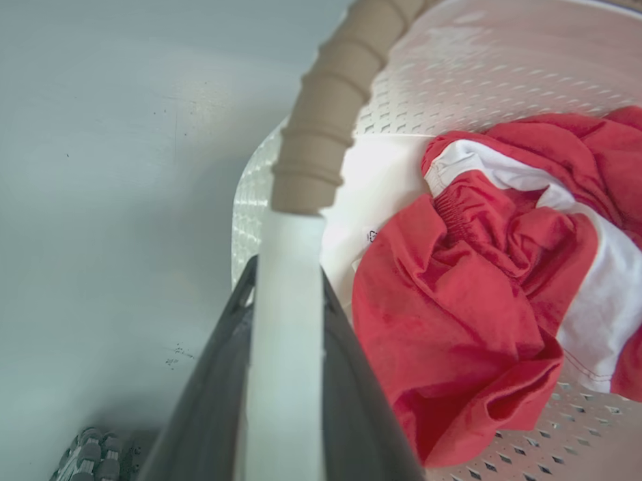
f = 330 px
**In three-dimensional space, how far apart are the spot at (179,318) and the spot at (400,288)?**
26 cm

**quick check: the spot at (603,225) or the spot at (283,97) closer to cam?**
the spot at (603,225)

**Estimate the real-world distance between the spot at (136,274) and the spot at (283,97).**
24 cm

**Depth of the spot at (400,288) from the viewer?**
19 cm

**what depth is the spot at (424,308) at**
19 cm

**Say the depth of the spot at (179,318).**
34 cm

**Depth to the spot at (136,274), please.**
32 cm

